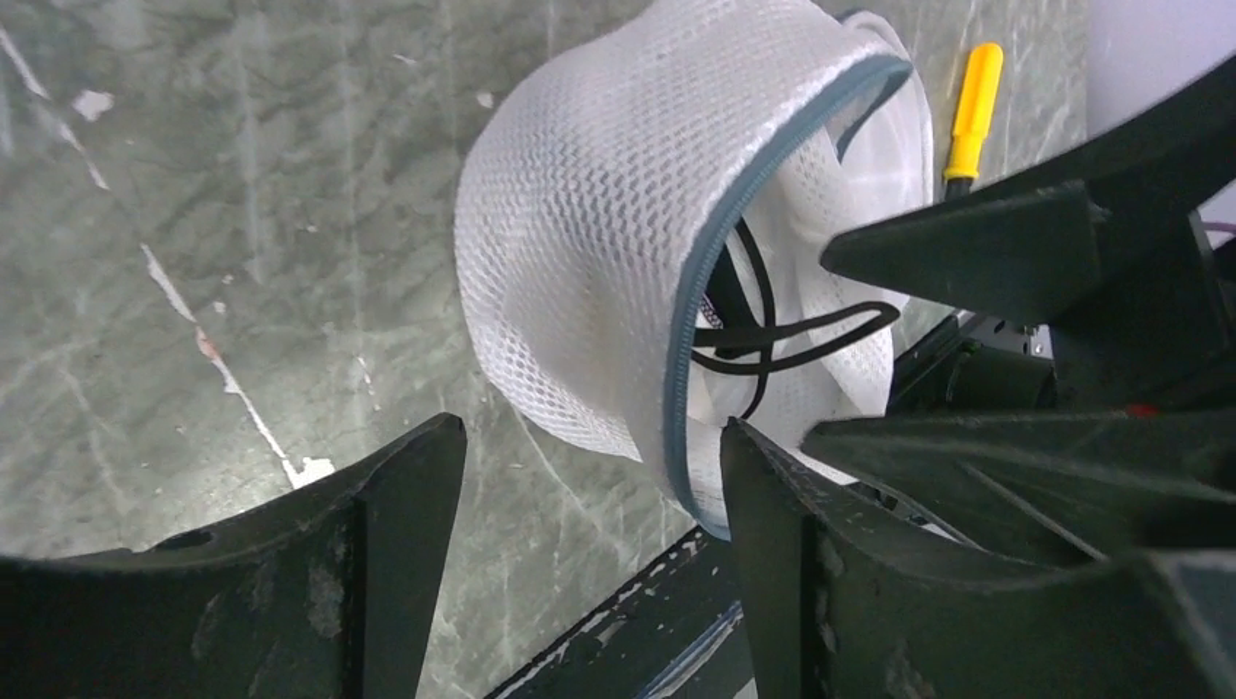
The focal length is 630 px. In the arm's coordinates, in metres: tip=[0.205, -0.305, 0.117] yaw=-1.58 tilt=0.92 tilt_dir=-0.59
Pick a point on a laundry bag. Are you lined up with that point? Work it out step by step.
Laundry bag: at (714, 137)
Spot straight below the gripper: (437, 363)
Error right in the picture ≈ 0.018 m
Error up in the picture ≈ 0.065 m
Picture right, in the arm's axes = (cos(yaw), sin(yaw)) = (cos(-1.58), sin(-1.58)) = (-0.009, -1.000)
Picture up, in the arm's axes = (-sin(yaw), cos(yaw)) = (1.000, -0.009)
Move = error right × picture right + error up × picture up = 0.018 × (-0.009, -1.000) + 0.065 × (1.000, -0.009) = (0.065, -0.019) m
New position = tip + move = (0.205, -0.305) + (0.065, -0.019) = (0.270, -0.324) m
Distance to move = √(0.065² + (-0.019)²) = 0.068 m
Lined up (within 0.02 m)? 0.068 ≥ 0.02, so no
